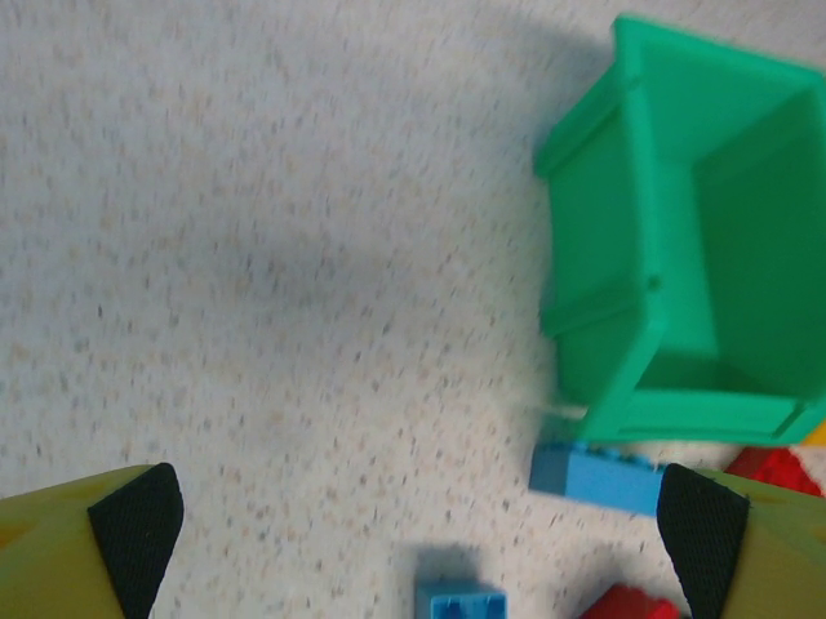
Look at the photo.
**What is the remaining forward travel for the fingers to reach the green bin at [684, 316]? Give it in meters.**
0.181 meters ahead.

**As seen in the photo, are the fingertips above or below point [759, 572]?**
In the photo, the fingertips are above point [759, 572].

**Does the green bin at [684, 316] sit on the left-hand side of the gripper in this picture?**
no

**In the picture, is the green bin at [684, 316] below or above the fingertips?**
The green bin at [684, 316] appears above the fingertips in the picture.

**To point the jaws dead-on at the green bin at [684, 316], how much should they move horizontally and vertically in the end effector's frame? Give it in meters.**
The gripper should go 0.147 meters to the right and 0.057 meters down.

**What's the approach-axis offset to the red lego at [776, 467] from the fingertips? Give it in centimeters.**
That'd be 12.1 centimeters.

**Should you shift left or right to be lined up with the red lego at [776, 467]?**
From what I can see, right.

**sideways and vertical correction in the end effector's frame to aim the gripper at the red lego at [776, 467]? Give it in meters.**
In the gripper's frame, pointing the fingers straight at the red lego at [776, 467] calls for a shift of 0.178 meters to the right and 0.110 meters down.

